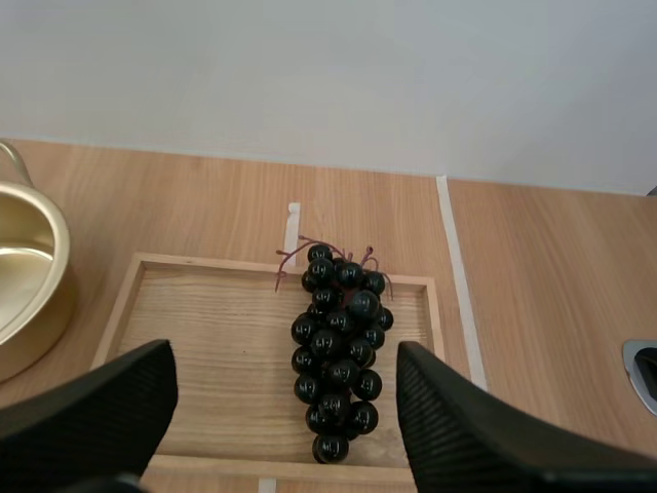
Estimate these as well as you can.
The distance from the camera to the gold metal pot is 325 millimetres.
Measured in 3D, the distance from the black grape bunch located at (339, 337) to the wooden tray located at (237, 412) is 95 millimetres.
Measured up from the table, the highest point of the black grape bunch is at 64 millimetres.
